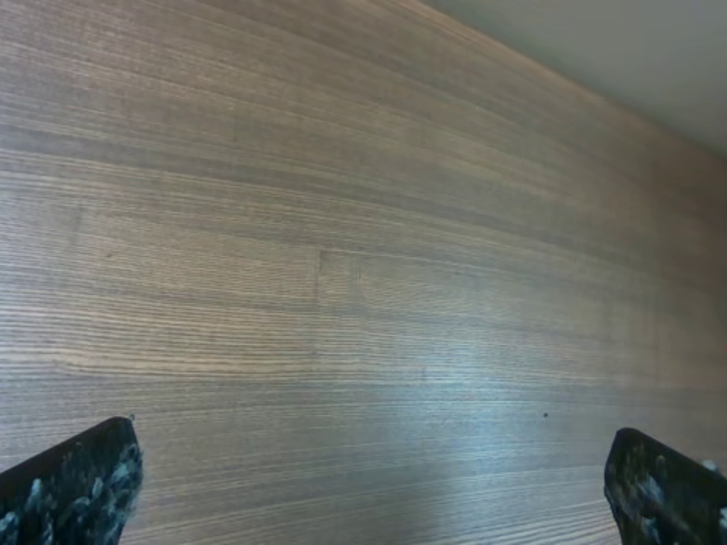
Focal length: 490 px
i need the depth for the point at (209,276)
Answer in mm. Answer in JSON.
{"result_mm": 343}
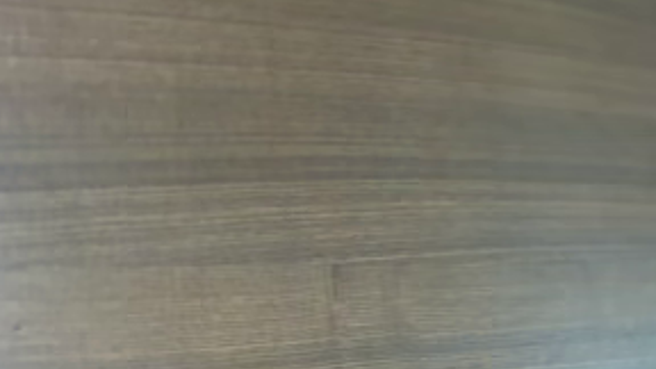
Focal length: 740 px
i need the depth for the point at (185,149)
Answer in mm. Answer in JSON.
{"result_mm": 385}
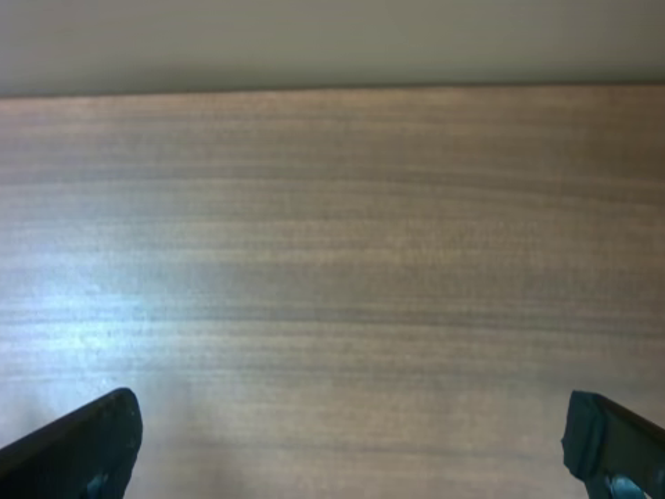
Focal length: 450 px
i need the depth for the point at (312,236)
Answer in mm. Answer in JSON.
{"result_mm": 408}
